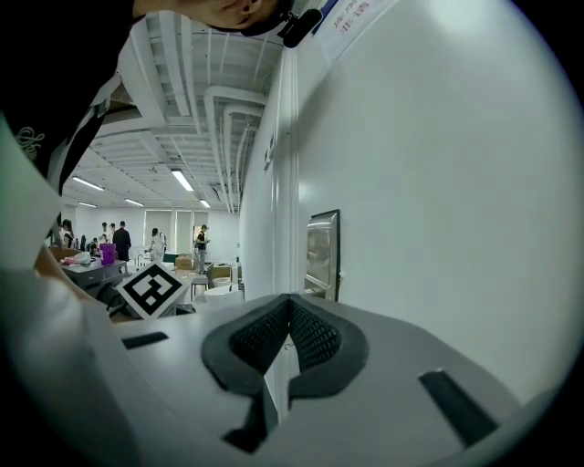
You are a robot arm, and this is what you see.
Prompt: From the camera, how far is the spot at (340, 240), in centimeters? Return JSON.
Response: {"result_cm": 17.6}

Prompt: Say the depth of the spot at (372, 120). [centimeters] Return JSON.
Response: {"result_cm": 12.0}

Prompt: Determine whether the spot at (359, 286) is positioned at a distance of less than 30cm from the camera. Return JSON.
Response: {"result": true}

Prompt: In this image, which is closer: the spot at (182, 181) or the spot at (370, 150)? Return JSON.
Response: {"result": "spot at (370, 150)"}

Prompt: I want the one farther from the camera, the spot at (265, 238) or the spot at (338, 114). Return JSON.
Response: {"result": "spot at (265, 238)"}

